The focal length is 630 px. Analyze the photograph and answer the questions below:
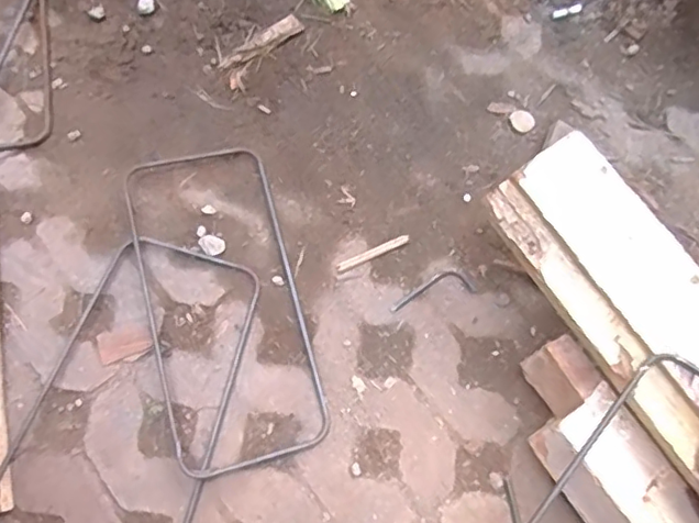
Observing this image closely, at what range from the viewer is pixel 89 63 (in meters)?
0.785

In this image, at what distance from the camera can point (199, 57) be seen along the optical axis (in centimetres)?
78.7

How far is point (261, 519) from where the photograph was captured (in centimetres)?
61.2

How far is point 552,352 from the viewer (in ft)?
1.952

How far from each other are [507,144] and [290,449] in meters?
0.430

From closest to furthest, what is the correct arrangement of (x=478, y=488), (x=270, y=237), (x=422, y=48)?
(x=478, y=488)
(x=270, y=237)
(x=422, y=48)

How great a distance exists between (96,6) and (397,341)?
57.8 cm

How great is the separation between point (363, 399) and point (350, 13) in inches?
19.31

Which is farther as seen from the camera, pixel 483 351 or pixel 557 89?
pixel 557 89

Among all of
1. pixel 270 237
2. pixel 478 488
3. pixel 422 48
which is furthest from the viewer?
pixel 422 48

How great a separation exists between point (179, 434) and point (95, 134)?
371 mm

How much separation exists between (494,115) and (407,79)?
11.7 cm

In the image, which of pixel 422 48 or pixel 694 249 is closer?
pixel 694 249

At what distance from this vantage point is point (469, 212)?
0.727 meters

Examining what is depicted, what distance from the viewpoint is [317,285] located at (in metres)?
0.696

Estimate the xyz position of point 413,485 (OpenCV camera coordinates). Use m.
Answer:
(0.064, 0.224, 0.629)

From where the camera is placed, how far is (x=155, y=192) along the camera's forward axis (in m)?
0.721

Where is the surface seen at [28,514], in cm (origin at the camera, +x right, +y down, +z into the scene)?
(-31.0, 24.4, 60.6)

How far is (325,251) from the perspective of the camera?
27.96 inches

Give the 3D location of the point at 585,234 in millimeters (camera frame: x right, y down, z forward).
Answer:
(215, -25, 574)

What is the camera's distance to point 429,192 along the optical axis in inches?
28.98

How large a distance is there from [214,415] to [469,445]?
0.860 ft
